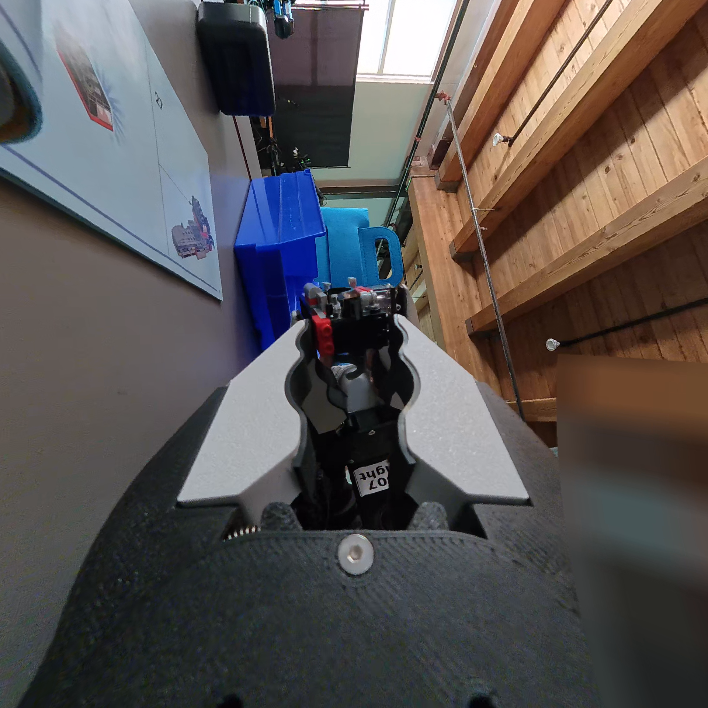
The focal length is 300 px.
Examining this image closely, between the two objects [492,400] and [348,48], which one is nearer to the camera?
[492,400]

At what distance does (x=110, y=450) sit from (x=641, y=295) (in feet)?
10.59

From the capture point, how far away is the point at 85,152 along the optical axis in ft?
0.34

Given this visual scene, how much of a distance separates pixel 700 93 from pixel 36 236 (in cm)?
329.7

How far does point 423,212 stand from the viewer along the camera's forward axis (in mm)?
4670

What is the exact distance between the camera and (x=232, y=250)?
319 millimetres

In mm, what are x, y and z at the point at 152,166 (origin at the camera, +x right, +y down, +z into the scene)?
(-103, -96, 152)

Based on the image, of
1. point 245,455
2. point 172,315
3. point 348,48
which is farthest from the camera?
point 348,48

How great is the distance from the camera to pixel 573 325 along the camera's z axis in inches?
114.85

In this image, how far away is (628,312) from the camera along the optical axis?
7.917 feet

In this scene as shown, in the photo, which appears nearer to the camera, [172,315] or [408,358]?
[408,358]

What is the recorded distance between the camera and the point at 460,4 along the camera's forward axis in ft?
10.32

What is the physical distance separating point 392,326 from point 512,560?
3.73 inches

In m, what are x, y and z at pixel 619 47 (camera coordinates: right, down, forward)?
(1.795, -2.074, 2.009)

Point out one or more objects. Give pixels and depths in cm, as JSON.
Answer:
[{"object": "bench", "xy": [96, 364], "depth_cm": 10.1}]

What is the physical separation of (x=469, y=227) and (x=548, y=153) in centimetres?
120.4

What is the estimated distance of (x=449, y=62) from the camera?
3580 mm

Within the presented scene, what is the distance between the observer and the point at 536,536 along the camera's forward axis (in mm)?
56
